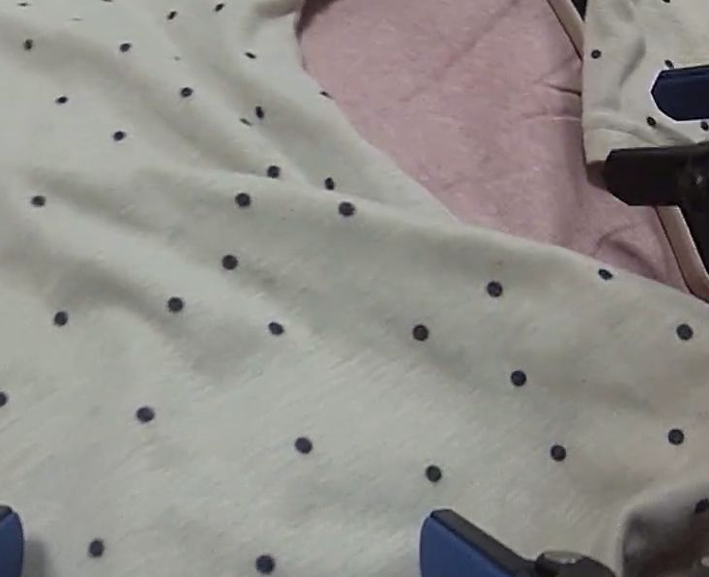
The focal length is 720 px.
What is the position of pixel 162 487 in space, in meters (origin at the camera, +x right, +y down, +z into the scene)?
(-0.045, 0.047, 0.161)

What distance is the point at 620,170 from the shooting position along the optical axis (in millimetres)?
190

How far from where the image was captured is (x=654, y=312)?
7.22 inches

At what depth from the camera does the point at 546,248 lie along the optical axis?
0.647 ft

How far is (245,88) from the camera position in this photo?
9.77 inches

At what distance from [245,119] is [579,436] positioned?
0.487ft

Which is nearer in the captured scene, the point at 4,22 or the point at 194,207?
the point at 194,207

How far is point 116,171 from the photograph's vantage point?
0.216 m

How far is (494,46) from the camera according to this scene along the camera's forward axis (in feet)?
0.878

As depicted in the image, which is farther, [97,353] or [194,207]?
[194,207]

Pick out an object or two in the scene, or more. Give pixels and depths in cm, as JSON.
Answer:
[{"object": "pink bed cover", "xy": [453, 89], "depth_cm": 25.9}]

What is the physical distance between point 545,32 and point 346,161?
10.9cm

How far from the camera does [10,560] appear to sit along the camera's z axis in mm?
122

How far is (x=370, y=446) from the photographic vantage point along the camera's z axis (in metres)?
0.178

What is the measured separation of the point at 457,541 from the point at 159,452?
0.254 ft

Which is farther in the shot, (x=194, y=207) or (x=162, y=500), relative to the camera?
(x=194, y=207)

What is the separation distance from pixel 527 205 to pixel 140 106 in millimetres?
136

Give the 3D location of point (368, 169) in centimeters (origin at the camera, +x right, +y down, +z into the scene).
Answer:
(0.5, -3.8, 23.2)
